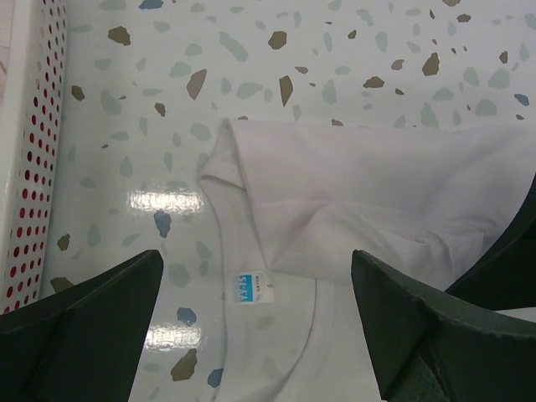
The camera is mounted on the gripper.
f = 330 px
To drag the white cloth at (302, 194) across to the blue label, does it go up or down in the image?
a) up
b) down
b) down

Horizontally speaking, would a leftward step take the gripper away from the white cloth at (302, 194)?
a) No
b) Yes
b) Yes

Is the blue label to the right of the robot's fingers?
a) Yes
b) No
b) No

